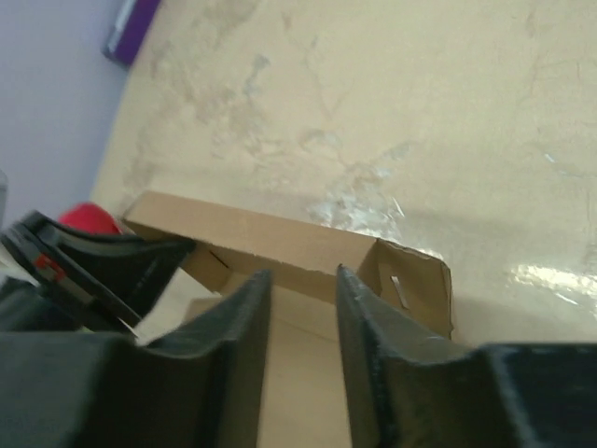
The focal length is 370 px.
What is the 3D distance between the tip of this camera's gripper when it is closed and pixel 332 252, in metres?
0.04

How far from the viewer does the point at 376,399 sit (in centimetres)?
8.0

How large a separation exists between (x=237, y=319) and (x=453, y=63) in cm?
31.6

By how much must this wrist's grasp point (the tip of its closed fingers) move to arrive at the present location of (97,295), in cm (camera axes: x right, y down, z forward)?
(-14.3, 2.7, 10.2)

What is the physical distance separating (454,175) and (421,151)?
3.7cm

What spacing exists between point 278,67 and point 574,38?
0.30 m

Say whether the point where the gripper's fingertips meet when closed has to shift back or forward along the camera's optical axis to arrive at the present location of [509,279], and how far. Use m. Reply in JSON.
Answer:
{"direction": "forward", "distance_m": 0.106}

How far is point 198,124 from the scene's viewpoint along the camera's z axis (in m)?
0.51

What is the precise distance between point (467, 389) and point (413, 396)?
1.3 centimetres

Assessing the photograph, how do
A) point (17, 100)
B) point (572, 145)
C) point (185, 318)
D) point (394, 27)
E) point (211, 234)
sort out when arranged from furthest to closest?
1. point (17, 100)
2. point (185, 318)
3. point (394, 27)
4. point (572, 145)
5. point (211, 234)

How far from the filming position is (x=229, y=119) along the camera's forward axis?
0.47 m

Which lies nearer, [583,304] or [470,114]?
[583,304]

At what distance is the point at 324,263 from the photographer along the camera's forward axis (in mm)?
186

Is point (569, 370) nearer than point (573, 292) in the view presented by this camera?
Yes

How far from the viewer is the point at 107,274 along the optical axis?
26.3 centimetres

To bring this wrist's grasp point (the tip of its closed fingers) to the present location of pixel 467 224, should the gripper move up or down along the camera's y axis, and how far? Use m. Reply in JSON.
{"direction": "up", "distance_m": 0.022}

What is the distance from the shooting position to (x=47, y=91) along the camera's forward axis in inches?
24.17

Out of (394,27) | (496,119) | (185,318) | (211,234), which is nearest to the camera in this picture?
(211,234)

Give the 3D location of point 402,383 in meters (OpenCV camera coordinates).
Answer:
(0.016, 0.025, 0.060)

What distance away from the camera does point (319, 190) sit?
1.203ft

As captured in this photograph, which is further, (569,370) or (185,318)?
(185,318)

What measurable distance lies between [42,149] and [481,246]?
693 mm

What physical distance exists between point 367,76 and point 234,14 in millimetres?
281

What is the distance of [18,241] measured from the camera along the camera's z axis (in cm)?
23.3

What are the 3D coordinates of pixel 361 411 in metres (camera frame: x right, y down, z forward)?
(0.016, 0.051, 0.103)

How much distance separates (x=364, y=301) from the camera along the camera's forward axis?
105mm

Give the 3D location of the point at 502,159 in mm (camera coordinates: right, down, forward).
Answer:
(149, -54, 277)
